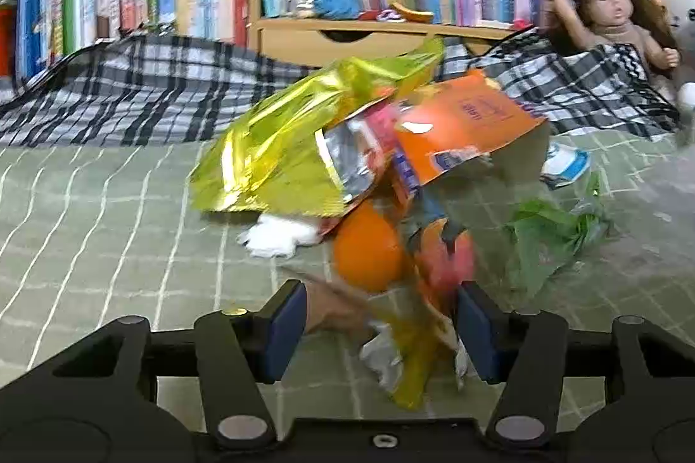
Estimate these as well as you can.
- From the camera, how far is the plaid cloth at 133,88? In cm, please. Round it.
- Depth: 56 cm.
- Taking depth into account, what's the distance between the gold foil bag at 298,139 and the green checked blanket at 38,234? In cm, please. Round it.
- roughly 19 cm
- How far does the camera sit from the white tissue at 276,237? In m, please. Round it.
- Approximately 0.26 m.
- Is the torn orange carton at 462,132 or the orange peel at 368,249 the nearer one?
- It's the orange peel.
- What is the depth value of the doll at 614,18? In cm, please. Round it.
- Close to 58 cm.
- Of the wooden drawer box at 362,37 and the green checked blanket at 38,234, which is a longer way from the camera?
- The wooden drawer box, by depth.
